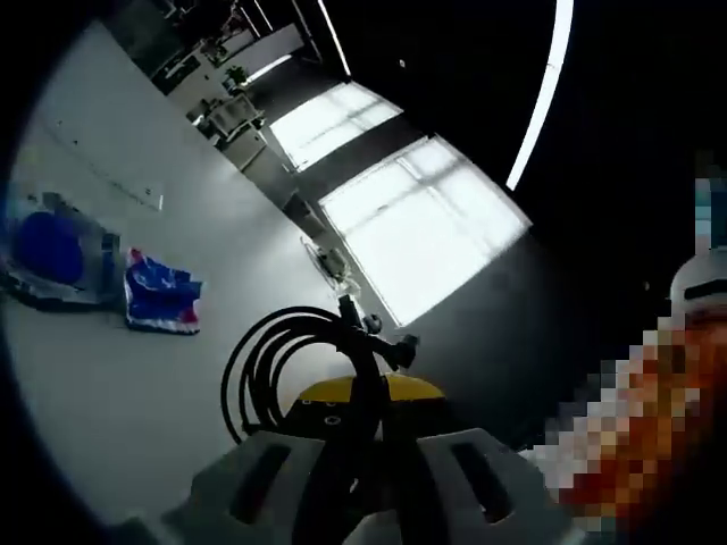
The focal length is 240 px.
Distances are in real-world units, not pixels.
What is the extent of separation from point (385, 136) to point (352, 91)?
1.671 metres

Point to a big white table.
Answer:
(69,376)

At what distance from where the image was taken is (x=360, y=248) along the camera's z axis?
2.526m

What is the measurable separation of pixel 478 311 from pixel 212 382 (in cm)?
213.3

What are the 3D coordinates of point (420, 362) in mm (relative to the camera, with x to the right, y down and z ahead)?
(447, 826, 1988)

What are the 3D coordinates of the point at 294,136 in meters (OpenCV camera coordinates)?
(-1.228, -2.154, 3.329)

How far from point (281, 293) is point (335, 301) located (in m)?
0.572

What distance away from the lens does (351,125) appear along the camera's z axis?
3171 mm

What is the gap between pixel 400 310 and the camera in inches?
88.11

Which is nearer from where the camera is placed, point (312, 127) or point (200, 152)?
point (200, 152)

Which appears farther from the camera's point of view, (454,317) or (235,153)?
(235,153)

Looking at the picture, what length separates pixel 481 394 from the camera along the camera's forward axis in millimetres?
1747

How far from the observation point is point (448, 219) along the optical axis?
240.1 centimetres

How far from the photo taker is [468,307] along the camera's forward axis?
2.034 metres

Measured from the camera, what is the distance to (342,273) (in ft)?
5.322

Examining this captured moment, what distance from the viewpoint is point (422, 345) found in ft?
6.674

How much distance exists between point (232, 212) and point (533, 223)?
2616mm

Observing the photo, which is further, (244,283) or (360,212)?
(360,212)
